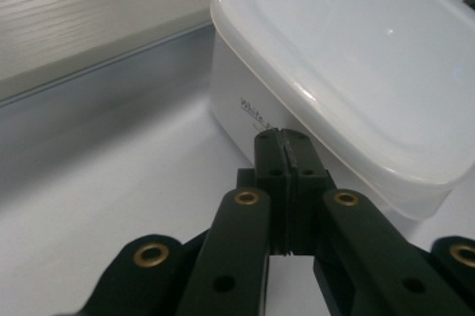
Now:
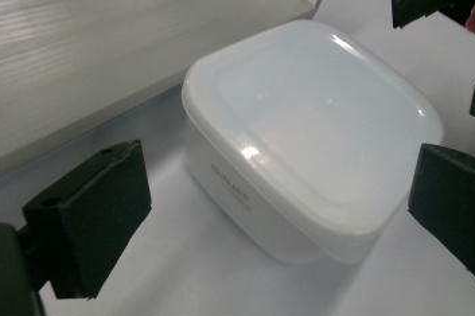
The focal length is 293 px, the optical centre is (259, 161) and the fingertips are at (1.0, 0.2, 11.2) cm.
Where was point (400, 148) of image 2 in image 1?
out of view
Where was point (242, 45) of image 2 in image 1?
out of view
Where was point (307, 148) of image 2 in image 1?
[362, 77]
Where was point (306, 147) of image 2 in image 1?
[360, 75]
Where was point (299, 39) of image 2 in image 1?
out of view
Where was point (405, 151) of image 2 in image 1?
out of view
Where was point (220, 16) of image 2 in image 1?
out of view
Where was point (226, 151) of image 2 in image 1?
[262, 69]
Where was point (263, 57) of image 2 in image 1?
out of view
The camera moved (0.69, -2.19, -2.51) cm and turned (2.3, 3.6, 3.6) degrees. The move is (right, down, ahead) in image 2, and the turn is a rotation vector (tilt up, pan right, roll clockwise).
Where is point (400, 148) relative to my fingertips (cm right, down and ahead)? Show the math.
Match in image 1: out of view, so can't triangulate
Depth ≈ 14.9 cm
Right of the camera = (x - centre x) * depth / focal length = (400 - 259) * 14.9 / 293 = 7.2 cm
Down from the camera = (y - centre y) * depth / focal length = (148 - 161) * 14.9 / 293 = -0.7 cm
From the fingertips = (right, down, depth) - fingertips = (7.2, -0.7, 14.9) - (1.0, 0.2, 11.2) = (6.2, -0.9, 3.7) cm
Would the fingertips close on that exact spot? no
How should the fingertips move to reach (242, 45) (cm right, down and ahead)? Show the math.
Match in image 1: out of view, so can't triangulate
Depth ≈ 15.7 cm
Right of the camera = (x - centre x) * depth / focal length = (242 - 259) * 15.7 / 293 = -0.9 cm
Down from the camera = (y - centre y) * depth / focal length = (45 - 161) * 15.7 / 293 = -6.2 cm
From the fingertips = (right, down, depth) - fingertips = (-0.9, -6.2, 15.7) - (1.0, 0.2, 11.2) = (-1.9, -6.4, 4.5) cm
Would the fingertips close on that exact spot? no
